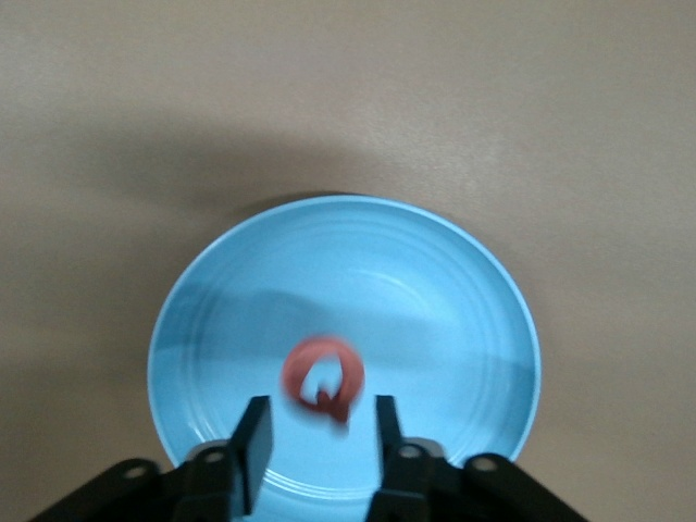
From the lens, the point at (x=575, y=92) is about 21 centimetres away.
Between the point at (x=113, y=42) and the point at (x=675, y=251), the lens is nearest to the point at (x=113, y=42).
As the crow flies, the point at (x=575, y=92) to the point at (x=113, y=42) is 22 centimetres.
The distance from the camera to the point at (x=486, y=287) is 22 centimetres.
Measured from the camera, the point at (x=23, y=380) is 23 centimetres away.
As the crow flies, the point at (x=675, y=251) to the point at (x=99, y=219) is 31 centimetres.
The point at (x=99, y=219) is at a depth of 21 centimetres.
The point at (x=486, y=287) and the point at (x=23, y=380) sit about 26 centimetres from each other.
